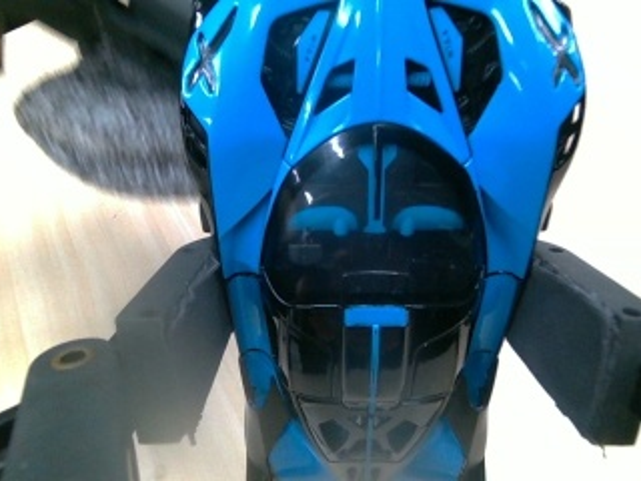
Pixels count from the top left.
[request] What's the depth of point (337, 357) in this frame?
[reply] 2.9 in.
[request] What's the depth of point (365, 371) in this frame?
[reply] 3.0 in.
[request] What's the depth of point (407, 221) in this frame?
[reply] 2.6 in.
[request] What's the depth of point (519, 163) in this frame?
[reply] 2.6 in.
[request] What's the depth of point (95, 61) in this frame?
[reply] 4.5 in.
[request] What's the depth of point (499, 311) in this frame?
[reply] 3.0 in.
